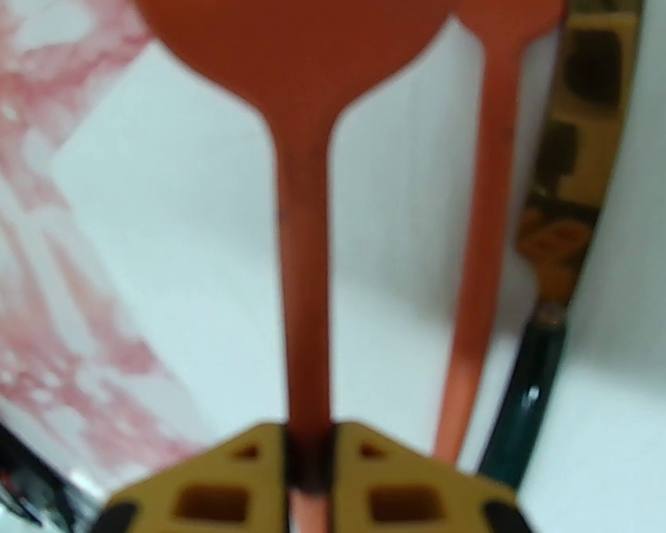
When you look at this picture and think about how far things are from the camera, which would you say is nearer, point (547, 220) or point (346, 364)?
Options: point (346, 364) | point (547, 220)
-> point (547, 220)
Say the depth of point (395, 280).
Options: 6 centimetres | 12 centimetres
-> 12 centimetres
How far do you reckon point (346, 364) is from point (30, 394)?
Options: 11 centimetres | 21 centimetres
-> 21 centimetres
